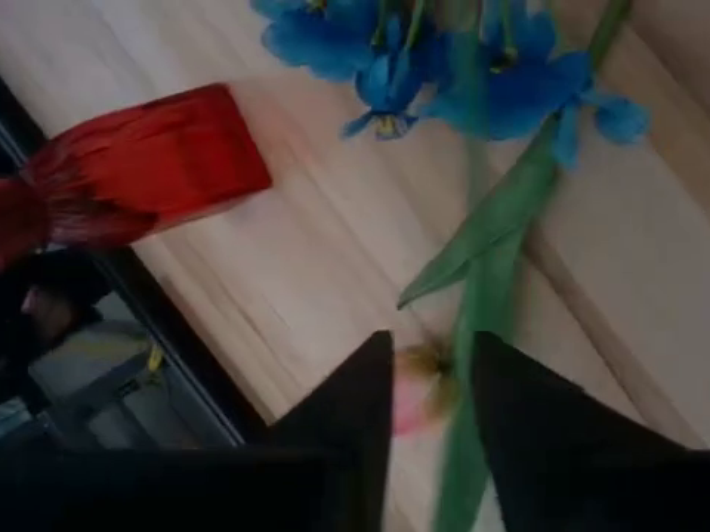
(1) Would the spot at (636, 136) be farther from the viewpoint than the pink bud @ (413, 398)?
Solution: no
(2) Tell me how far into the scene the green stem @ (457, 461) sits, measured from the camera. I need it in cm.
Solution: 23.7
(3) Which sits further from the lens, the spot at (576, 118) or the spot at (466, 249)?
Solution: spot at (466, 249)
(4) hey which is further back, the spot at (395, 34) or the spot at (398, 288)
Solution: spot at (398, 288)
